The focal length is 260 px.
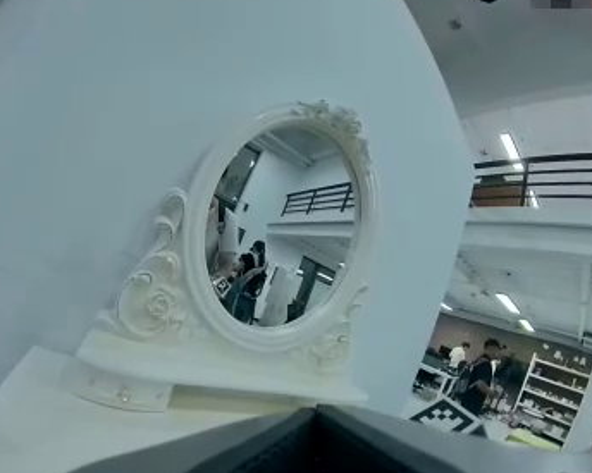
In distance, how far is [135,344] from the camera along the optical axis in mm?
463

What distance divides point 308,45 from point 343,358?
97.4cm

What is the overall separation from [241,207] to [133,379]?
17.64 inches

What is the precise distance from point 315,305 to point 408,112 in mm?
801

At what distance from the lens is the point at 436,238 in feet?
3.425

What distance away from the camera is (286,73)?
68.1 cm

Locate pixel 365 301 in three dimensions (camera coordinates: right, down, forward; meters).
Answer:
(0.230, 0.213, 0.818)

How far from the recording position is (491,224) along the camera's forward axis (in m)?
2.703

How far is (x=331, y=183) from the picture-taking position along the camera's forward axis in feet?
2.595

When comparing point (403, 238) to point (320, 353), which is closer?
point (320, 353)

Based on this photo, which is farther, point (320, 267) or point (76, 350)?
point (320, 267)

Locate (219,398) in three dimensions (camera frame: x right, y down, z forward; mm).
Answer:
(-194, 390, 550)

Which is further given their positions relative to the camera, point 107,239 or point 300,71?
point 300,71

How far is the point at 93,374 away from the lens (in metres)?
0.344

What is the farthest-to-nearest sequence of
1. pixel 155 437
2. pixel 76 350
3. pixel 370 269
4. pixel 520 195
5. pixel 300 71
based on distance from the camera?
pixel 520 195 > pixel 370 269 > pixel 300 71 > pixel 76 350 > pixel 155 437

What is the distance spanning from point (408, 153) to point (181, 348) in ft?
3.163

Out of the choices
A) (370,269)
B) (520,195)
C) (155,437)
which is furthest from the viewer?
(520,195)

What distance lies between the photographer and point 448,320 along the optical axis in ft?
16.055

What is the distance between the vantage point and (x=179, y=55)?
1.850 ft

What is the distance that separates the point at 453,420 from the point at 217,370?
1.553 ft

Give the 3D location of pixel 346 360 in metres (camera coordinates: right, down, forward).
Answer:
(0.164, 0.401, 0.771)

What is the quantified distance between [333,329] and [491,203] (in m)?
3.350

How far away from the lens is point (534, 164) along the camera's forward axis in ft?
8.689
